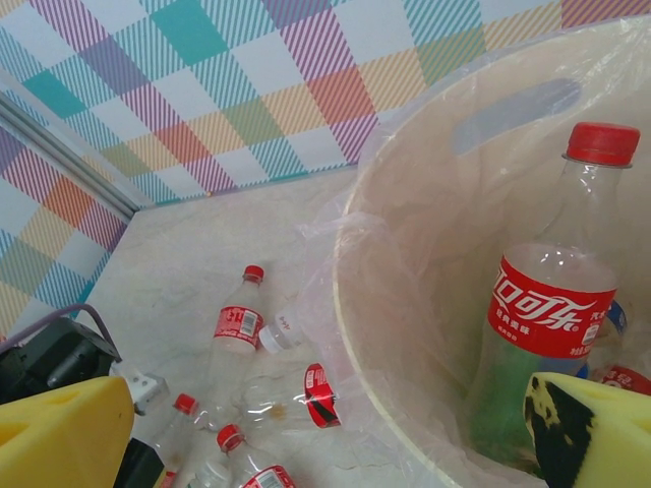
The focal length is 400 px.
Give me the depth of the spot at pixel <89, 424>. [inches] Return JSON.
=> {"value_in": 3.1}
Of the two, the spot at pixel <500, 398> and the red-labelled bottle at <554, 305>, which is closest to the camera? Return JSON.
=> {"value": "red-labelled bottle at <554, 305>"}
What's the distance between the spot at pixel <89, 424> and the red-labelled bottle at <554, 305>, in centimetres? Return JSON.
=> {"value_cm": 22.8}
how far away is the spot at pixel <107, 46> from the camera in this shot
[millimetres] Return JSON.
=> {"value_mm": 638}
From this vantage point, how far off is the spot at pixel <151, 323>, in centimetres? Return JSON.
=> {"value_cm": 71.2}
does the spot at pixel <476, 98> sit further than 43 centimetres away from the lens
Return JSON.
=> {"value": false}
